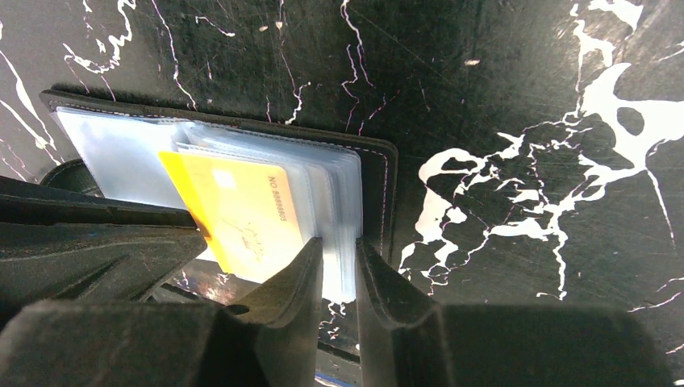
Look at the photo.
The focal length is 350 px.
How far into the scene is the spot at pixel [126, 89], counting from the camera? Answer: About 0.138 m.
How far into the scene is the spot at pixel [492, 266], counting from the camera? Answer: About 0.147 m.
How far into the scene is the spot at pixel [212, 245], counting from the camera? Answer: About 0.175 m.
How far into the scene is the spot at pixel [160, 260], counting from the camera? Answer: About 0.149 m.
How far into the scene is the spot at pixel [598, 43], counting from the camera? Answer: About 0.079 m.
